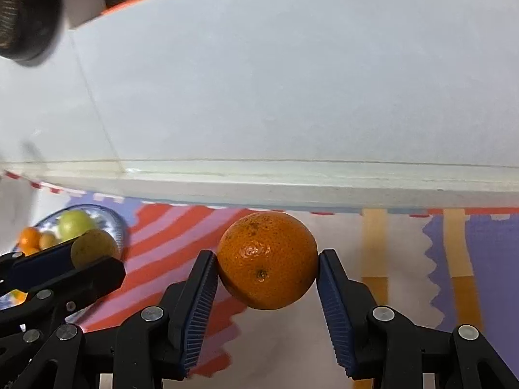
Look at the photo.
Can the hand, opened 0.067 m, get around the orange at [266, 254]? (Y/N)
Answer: Y
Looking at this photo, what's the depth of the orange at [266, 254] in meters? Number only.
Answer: 0.104
